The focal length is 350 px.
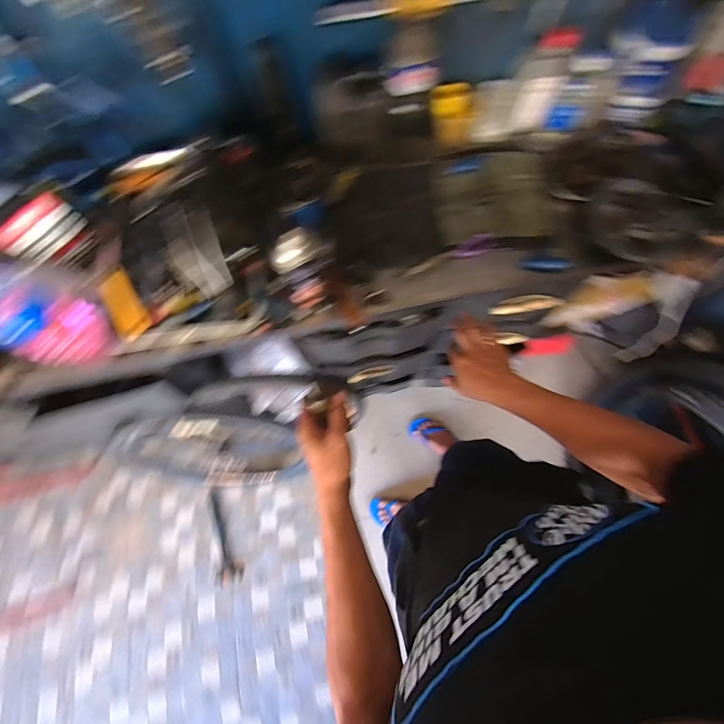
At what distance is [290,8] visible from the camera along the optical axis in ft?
1.736

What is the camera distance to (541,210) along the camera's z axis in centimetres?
72.1

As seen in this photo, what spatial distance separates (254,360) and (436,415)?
29.27 inches

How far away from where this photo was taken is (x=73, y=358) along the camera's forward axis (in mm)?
660

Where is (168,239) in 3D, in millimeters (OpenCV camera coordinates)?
(-314, -198, 567)

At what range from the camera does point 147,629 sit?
1297 millimetres

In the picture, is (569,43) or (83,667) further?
(83,667)

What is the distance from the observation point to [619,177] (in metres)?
0.684

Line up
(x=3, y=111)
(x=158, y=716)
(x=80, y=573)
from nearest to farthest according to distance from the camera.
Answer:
1. (x=3, y=111)
2. (x=158, y=716)
3. (x=80, y=573)

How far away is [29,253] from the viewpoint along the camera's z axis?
25.20 inches

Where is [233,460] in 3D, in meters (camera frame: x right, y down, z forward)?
(-0.437, 0.336, 1.191)

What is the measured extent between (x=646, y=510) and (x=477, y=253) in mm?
572

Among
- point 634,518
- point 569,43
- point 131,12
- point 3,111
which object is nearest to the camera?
point 634,518

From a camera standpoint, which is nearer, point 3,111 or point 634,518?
point 634,518

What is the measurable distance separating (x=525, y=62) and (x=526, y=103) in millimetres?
71

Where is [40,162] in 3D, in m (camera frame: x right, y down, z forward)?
(-0.576, -0.357, 0.628)

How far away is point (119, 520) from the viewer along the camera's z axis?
4.651ft

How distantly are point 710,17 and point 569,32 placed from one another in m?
0.247

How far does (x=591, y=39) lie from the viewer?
2.094 ft

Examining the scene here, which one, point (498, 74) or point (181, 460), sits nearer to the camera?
point (498, 74)

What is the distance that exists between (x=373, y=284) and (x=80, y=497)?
61.65 inches

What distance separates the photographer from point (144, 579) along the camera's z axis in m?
1.358

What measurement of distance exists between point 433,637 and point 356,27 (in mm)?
782
